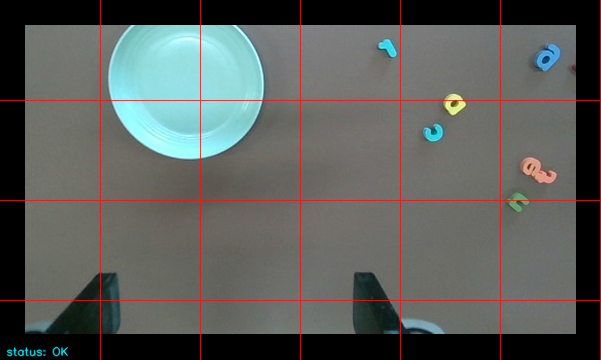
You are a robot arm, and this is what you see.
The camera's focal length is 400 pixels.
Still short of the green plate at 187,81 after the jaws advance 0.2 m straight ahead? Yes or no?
yes
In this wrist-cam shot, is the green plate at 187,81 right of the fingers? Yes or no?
no
